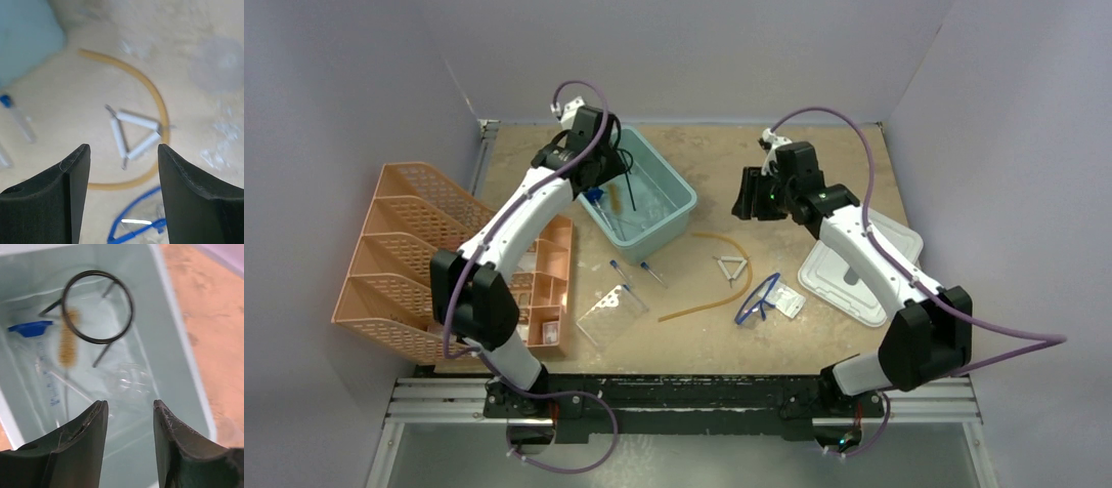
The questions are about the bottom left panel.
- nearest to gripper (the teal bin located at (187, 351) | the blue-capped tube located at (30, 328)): teal bin
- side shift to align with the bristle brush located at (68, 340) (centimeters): left 10.6
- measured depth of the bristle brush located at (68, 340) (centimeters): 34.2
